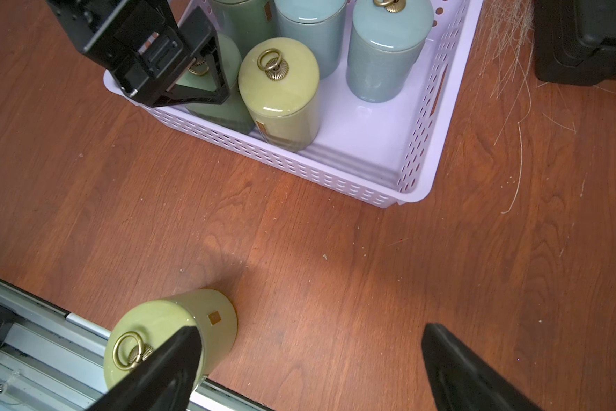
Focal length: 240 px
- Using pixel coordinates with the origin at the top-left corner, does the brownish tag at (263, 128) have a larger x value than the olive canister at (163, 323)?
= yes
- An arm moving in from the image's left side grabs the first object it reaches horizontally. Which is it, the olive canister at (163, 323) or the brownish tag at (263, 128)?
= the olive canister
